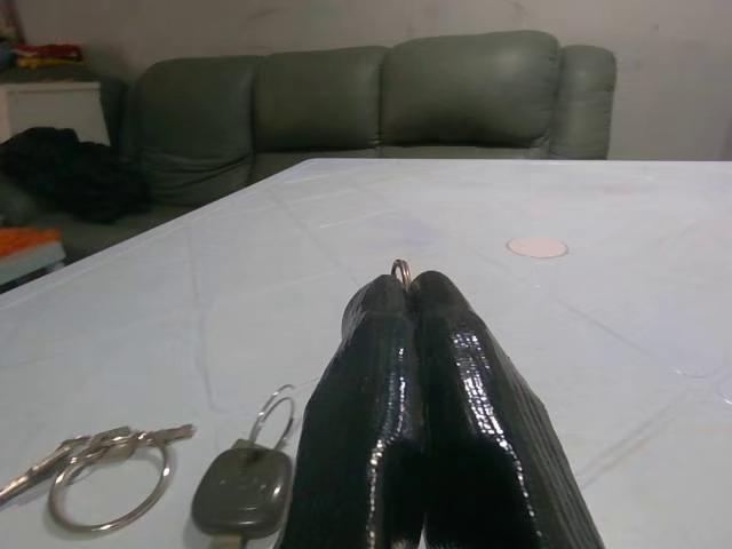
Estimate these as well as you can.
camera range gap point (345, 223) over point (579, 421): 26.6 centimeters
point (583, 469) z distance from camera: 16.7 centimeters
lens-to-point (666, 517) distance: 14.7 centimeters
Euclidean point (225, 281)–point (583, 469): 25.5 centimeters
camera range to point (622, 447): 17.5 centimeters
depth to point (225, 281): 33.7 centimeters
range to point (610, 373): 21.9 centimeters
